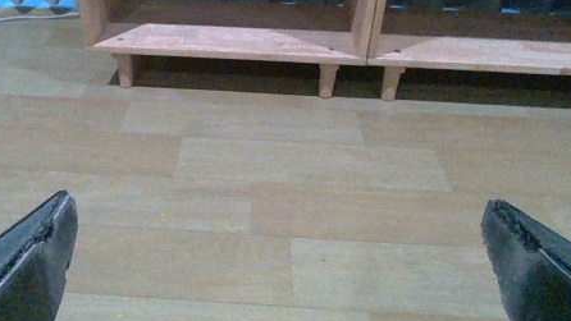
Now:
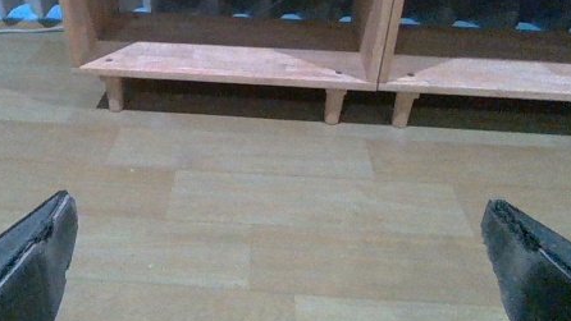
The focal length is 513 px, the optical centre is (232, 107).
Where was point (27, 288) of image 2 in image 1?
on the gripper
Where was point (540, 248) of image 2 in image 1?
on the gripper
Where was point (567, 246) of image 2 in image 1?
on the gripper
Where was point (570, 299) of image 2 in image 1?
on the gripper
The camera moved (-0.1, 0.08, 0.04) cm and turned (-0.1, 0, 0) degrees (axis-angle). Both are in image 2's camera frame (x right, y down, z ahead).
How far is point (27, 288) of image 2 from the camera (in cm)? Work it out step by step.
Same point in image 1: it moves with the camera, so can't triangulate
Estimated depth ≈ 8.1 cm
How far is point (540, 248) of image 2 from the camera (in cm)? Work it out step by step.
Same point in image 1: it moves with the camera, so can't triangulate
Estimated depth ≈ 8.4 cm
